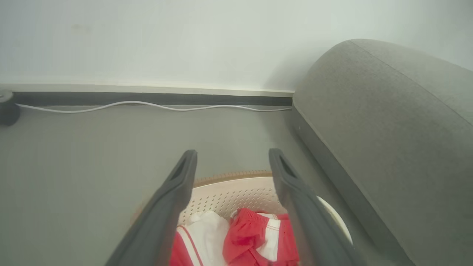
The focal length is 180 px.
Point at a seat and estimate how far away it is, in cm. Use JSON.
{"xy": [388, 129], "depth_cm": 35.1}
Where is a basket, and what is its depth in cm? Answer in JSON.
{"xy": [236, 192], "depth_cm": 33.7}
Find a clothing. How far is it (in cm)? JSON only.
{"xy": [255, 236], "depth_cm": 27.8}
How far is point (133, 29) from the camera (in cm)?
40.6
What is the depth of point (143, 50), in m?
0.450
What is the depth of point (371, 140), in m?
0.380
